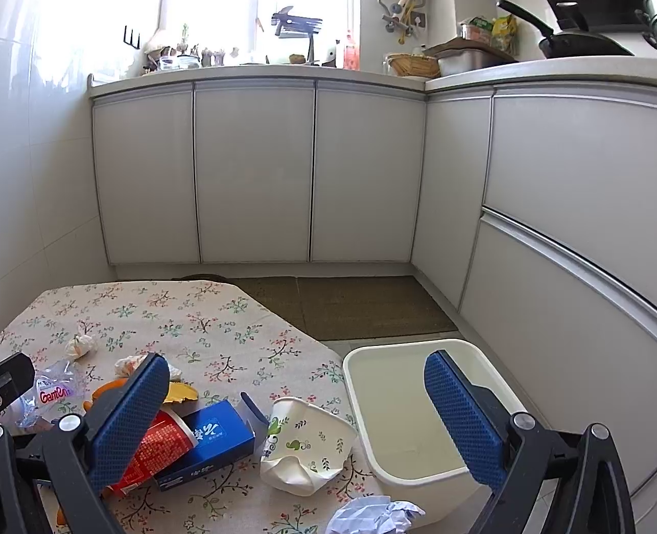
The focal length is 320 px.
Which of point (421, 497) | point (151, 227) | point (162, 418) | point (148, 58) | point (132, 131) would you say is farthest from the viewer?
point (148, 58)

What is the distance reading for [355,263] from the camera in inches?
48.82

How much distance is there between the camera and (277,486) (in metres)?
0.230

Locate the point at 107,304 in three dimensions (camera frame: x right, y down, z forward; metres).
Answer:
(-0.397, 0.068, 0.466)

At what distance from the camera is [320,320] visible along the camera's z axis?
3.233ft

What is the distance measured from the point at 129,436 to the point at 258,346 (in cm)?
38.2

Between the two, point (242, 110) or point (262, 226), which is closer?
point (242, 110)

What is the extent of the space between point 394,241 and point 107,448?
3.961ft

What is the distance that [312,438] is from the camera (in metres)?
0.265

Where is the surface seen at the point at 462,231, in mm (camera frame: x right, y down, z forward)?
(402, -106, 882)

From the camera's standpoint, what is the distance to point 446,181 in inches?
37.37

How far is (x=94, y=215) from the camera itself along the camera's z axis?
91.9 cm

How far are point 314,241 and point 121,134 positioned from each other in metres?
0.824

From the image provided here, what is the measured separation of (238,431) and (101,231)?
1.111 metres

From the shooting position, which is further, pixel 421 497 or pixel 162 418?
pixel 421 497

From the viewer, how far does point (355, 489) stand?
241mm

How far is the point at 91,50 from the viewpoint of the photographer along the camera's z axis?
0.686 metres

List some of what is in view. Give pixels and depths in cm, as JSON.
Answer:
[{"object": "white bin", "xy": [384, 478], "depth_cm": 25.4}, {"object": "crumpled paper cup", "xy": [308, 442], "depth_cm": 26.2}]
